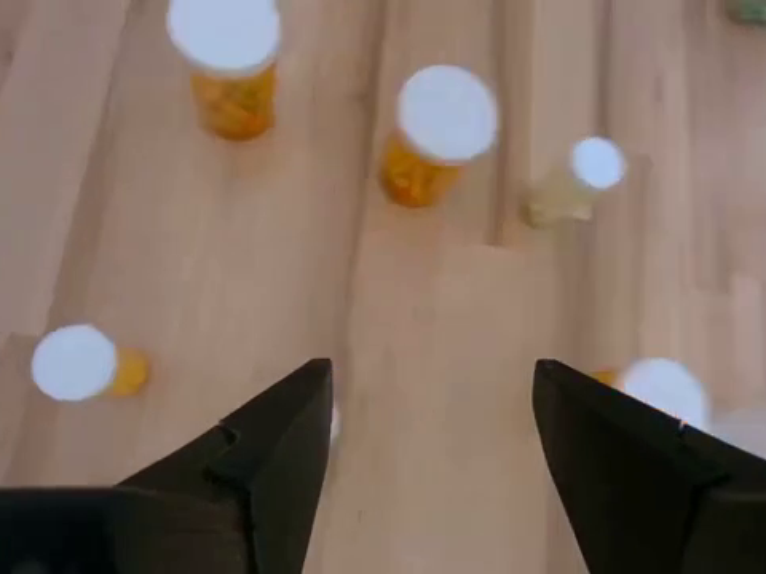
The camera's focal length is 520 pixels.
Input: What's the approach-axis offset to the bottles at (423, 142) from the fingertips?
Output: 13.4 centimeters
